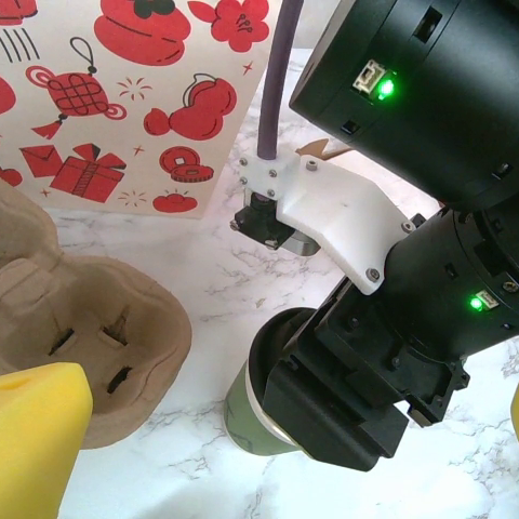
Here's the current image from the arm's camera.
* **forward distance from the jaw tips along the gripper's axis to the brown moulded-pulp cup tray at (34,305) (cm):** 13.5
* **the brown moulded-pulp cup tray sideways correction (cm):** 16.2 to the left
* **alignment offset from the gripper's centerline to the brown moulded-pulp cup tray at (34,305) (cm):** 16.2 to the left, 7.7 down
